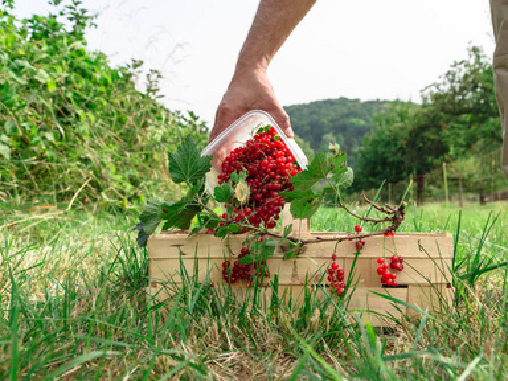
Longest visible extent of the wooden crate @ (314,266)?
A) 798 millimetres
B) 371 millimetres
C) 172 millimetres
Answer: B
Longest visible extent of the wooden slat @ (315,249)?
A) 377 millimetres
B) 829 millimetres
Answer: A
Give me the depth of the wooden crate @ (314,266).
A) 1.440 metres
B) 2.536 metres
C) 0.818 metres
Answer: C
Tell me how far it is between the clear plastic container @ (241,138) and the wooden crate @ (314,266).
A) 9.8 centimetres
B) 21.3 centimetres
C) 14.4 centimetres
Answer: B
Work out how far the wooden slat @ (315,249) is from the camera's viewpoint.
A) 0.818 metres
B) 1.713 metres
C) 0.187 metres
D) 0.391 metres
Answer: A
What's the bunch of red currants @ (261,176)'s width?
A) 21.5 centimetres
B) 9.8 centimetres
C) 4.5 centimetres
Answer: B
